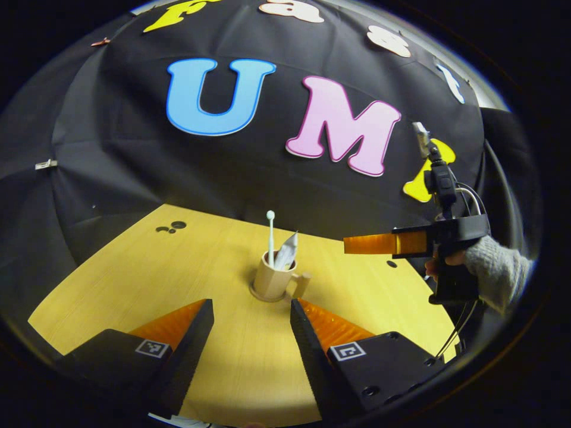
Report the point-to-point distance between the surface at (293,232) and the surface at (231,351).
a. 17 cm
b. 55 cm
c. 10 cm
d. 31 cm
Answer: b. 55 cm
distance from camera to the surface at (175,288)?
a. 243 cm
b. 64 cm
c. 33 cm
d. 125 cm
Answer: c. 33 cm
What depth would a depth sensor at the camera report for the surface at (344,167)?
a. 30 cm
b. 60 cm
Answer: b. 60 cm
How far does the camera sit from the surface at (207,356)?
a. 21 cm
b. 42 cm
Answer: a. 21 cm
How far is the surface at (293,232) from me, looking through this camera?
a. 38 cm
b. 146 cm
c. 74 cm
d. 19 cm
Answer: c. 74 cm
